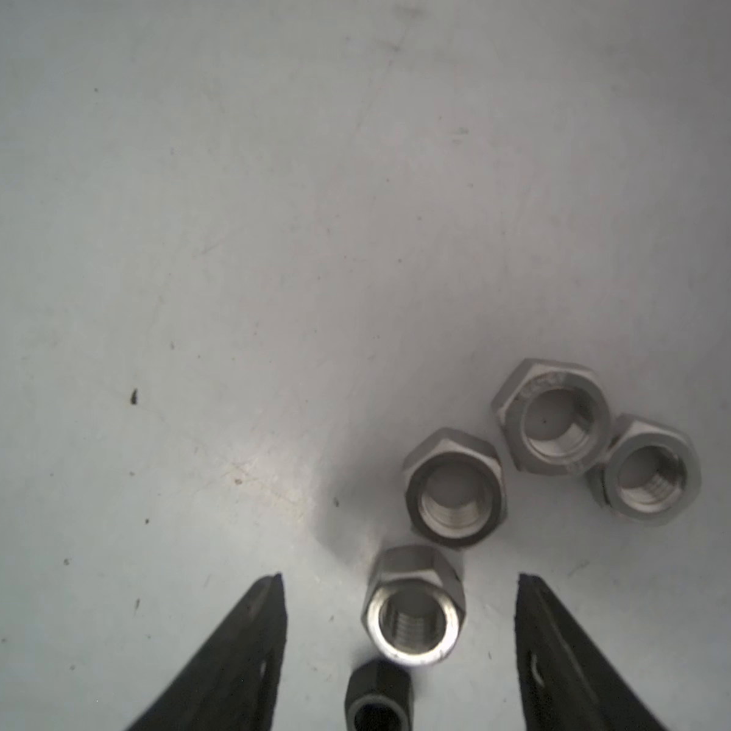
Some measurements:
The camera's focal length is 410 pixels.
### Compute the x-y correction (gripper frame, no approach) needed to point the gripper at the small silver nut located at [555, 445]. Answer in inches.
The in-plane displacement from the gripper axis to the small silver nut located at [555, 445] amounts to 1.4 in right and 1.0 in up.

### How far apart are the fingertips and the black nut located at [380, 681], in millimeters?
The separation between the fingertips and the black nut located at [380, 681] measures 33 mm.

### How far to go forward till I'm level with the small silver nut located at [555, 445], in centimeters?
In the pointing direction, the distance still to close between the jaws and the small silver nut located at [555, 445] is 2.0 cm.

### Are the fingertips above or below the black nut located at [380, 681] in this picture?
In the picture, the fingertips are above the black nut located at [380, 681].

